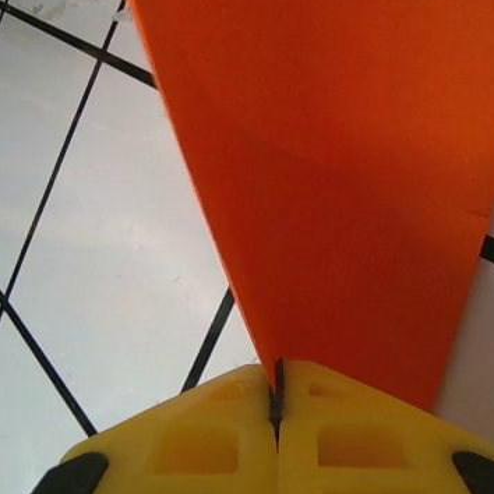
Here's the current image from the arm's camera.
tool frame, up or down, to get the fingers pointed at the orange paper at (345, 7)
Up.
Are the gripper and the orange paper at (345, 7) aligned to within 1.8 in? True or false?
False.
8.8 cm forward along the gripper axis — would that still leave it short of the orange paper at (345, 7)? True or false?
False.
